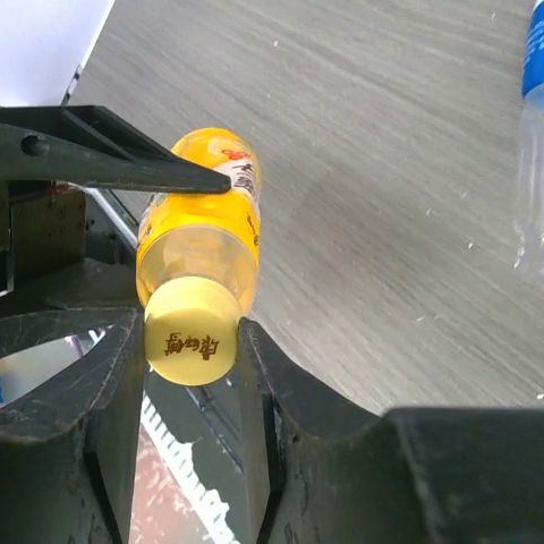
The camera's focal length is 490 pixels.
### Quick check: the orange juice bottle @ column 196, row 260 or the yellow cap @ column 193, row 308, which is closer to the claw?
yellow cap

